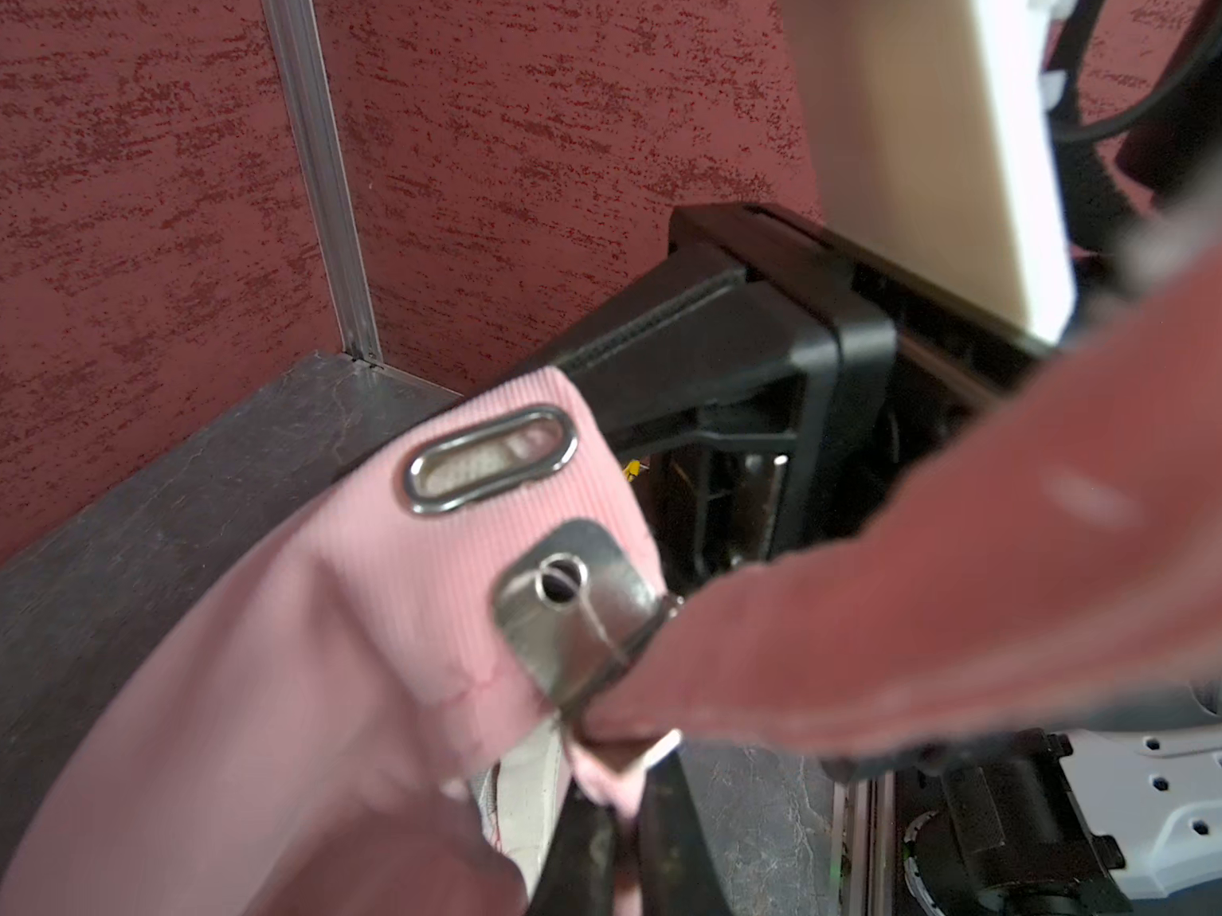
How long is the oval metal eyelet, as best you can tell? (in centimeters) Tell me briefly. The longest measurement of the oval metal eyelet is around 2.8 cm.
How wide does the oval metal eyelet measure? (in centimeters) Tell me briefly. Edge to edge, the oval metal eyelet spans 1.1 cm.
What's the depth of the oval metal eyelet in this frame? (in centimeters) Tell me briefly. From the lens, the oval metal eyelet is about 8.5 cm away.
